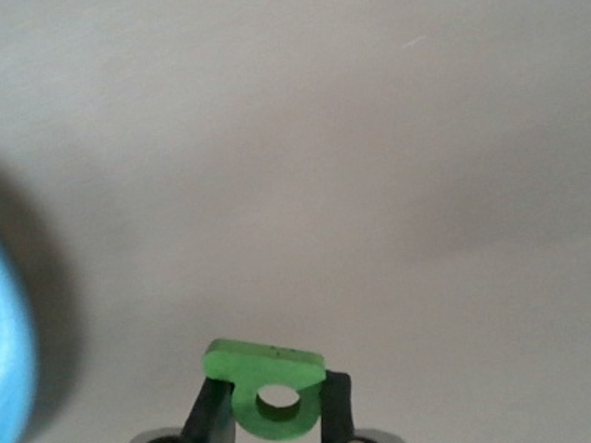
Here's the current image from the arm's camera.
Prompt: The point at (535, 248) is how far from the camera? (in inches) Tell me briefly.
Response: In camera coordinates, the point at (535, 248) has a depth of 9.8 in.

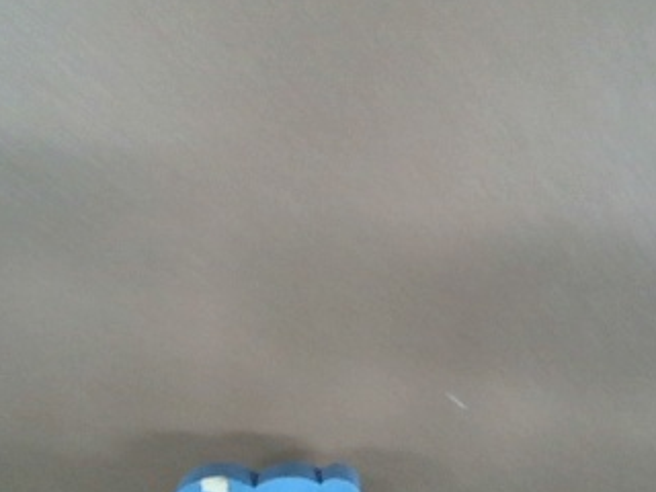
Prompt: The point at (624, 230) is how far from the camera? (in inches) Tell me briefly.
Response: In camera coordinates, the point at (624, 230) has a depth of 6.6 in.

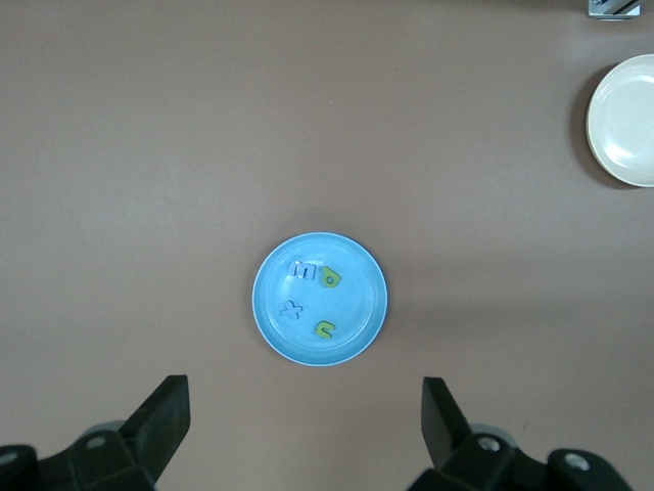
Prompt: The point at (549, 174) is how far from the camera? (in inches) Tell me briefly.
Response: In camera coordinates, the point at (549, 174) has a depth of 24.6 in.

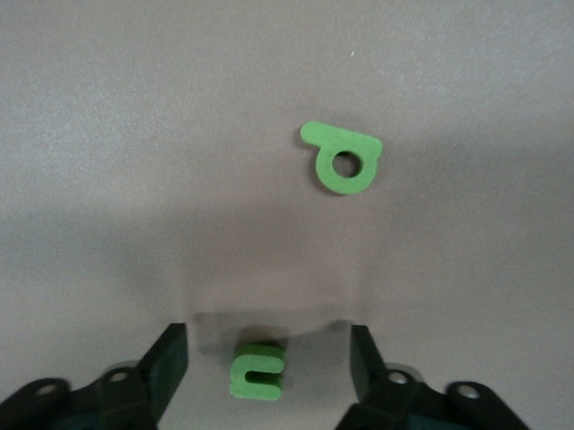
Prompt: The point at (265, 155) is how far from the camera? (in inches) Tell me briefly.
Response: In camera coordinates, the point at (265, 155) has a depth of 5.6 in.

